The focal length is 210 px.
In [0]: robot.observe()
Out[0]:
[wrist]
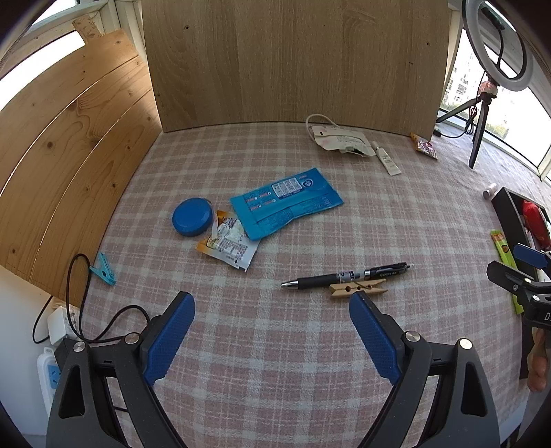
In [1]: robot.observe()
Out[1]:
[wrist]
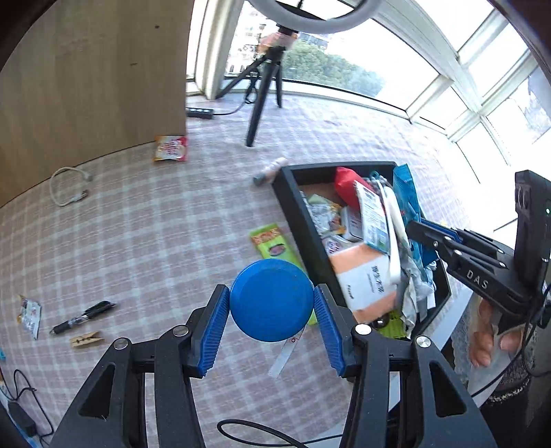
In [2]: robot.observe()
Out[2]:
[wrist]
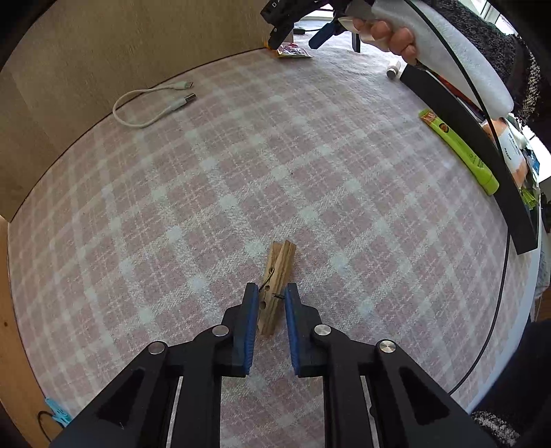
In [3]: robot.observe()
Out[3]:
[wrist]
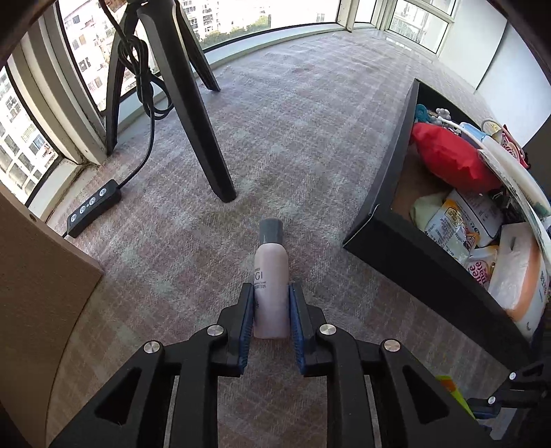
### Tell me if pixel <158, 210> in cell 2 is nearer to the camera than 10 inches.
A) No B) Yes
B

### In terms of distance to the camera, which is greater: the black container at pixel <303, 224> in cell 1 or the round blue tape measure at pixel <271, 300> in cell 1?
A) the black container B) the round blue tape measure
A

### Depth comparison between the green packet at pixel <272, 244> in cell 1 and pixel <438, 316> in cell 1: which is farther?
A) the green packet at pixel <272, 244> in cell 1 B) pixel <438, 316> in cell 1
B

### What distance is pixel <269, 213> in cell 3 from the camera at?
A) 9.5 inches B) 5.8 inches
B

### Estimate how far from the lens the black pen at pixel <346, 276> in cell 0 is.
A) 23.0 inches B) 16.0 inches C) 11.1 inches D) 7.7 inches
D

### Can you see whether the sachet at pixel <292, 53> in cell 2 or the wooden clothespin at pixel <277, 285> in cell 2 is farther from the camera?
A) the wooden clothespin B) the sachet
B

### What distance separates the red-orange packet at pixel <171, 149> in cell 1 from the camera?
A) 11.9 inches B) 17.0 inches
A

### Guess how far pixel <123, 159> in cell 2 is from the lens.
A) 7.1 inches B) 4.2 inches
A

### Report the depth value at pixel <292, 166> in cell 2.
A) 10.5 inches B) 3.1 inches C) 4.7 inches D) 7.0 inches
D

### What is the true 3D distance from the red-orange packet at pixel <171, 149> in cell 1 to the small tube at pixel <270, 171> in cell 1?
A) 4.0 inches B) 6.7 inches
B

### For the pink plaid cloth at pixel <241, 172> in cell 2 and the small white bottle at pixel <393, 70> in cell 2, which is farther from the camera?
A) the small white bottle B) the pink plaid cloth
A

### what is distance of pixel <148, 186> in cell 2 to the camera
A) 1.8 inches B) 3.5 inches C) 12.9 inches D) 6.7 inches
D

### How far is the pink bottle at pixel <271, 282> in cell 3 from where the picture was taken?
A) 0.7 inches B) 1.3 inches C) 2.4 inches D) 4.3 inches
D

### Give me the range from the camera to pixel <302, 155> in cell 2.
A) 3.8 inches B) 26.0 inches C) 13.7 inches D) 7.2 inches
D

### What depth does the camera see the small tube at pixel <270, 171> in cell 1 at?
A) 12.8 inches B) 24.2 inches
A

